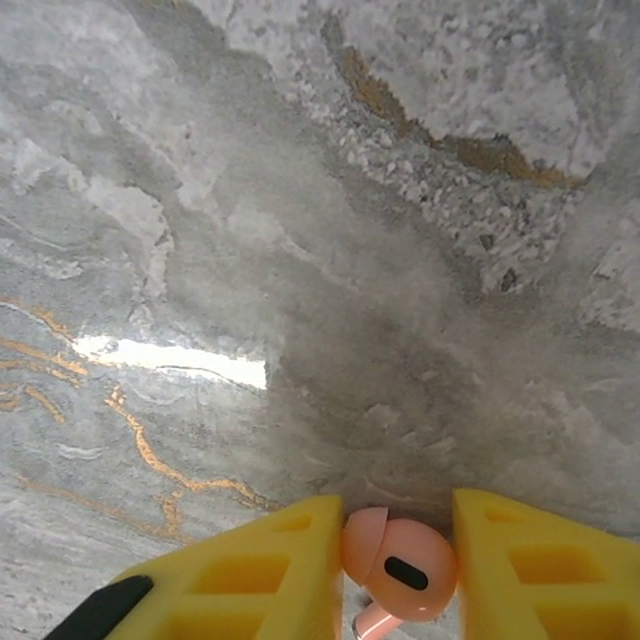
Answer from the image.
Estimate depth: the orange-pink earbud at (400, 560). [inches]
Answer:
Approximately 3.3 in
